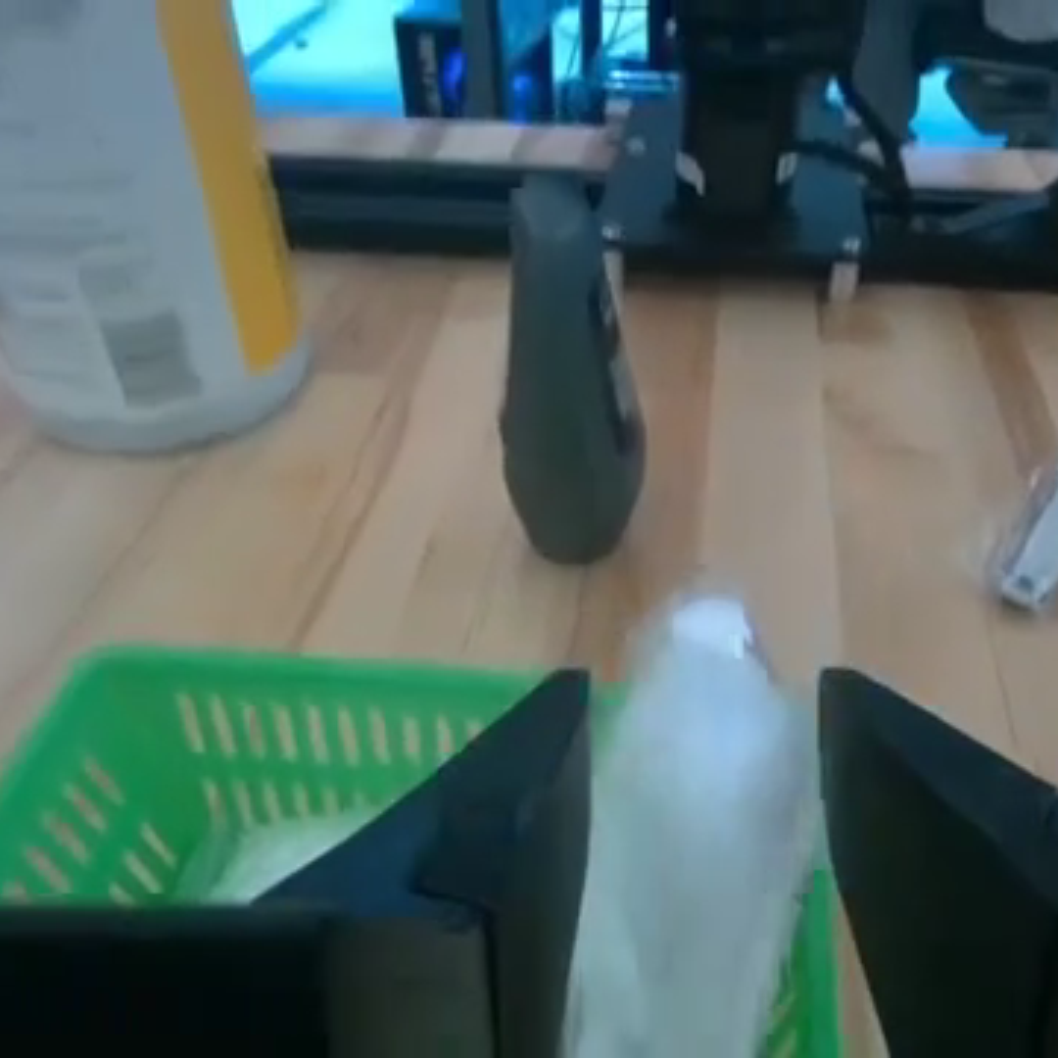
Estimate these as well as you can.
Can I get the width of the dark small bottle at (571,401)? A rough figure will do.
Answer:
It's about 3 centimeters across.
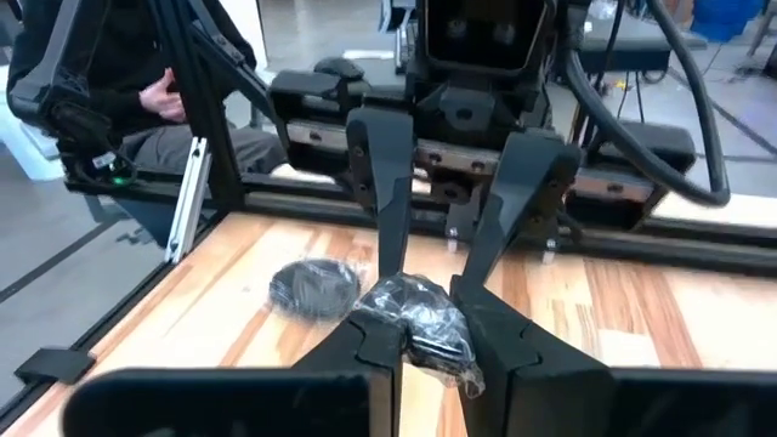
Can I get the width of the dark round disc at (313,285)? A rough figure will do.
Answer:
It's about 9 centimeters across.
